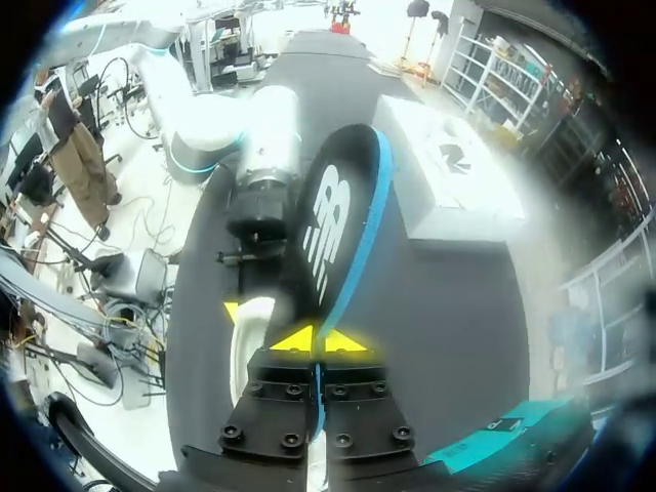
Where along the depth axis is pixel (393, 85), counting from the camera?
75.6 cm
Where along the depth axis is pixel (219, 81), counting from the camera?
144.9 cm
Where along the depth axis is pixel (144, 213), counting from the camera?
121.2 cm
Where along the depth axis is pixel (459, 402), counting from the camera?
23.6 cm
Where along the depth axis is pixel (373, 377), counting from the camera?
7.5 cm
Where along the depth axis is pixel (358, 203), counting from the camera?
8.6 cm
